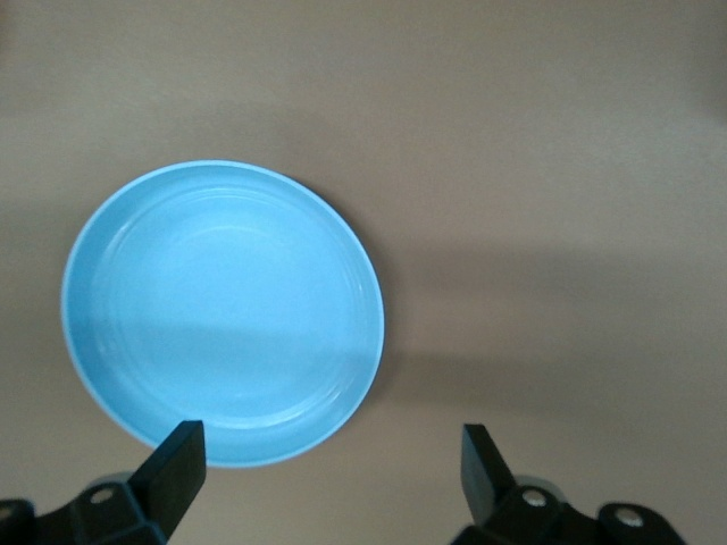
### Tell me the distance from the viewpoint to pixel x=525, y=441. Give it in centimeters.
31.1

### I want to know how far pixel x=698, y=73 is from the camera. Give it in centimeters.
26.2

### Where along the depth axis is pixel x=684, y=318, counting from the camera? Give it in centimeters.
29.2

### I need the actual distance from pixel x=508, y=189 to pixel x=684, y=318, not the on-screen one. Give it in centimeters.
15.1

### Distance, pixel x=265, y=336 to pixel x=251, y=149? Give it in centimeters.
12.1

